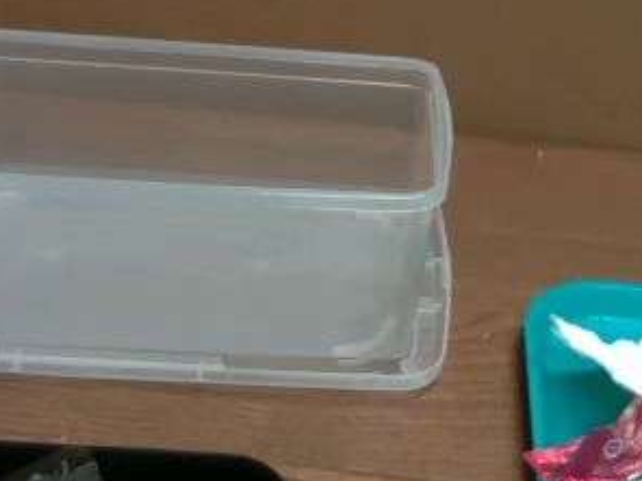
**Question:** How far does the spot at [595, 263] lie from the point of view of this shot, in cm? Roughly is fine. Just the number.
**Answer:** 43

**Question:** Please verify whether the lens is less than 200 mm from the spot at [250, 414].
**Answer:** Nope.

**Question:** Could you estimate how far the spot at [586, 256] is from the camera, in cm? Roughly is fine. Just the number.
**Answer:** 44

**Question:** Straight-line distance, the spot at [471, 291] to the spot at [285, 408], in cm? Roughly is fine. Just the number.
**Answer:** 14

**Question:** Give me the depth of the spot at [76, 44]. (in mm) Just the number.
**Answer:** 468

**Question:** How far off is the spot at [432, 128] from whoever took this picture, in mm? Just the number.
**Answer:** 345

